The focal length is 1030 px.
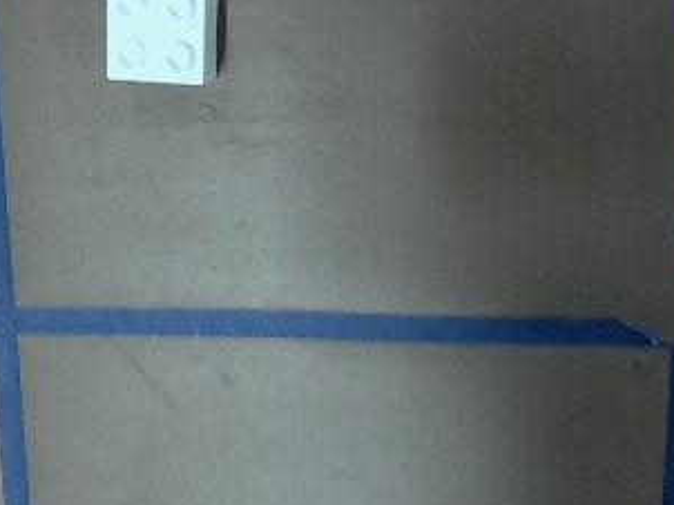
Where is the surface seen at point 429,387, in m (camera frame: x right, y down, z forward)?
(0.033, 0.047, 0.365)

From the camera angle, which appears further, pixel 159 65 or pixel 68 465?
pixel 68 465

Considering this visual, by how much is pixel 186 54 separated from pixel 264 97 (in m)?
0.033

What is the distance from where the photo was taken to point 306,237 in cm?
35.7

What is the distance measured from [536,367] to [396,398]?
0.050 meters

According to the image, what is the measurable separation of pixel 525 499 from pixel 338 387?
7.8 cm

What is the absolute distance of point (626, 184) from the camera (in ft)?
1.117

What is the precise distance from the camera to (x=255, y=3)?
34.0 cm

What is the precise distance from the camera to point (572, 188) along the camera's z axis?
0.343 m

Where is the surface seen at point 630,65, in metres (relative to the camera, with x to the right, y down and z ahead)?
(0.095, -0.060, 0.331)

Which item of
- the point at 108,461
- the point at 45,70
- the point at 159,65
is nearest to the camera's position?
the point at 159,65

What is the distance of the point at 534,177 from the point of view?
1.127 feet

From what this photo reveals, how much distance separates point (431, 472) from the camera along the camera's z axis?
1.222 feet

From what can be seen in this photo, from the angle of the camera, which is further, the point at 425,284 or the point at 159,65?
the point at 425,284

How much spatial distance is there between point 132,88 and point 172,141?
23 mm

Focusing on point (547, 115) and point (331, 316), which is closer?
point (547, 115)

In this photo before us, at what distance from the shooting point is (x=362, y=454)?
0.374m

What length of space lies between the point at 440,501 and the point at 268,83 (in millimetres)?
160

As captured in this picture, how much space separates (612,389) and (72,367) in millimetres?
192

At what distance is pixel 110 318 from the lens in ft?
1.220

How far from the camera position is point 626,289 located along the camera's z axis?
349 mm

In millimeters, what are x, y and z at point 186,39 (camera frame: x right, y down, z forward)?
(-48, -68, 326)

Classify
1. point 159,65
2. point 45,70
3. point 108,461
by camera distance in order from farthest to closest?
point 108,461 > point 45,70 > point 159,65
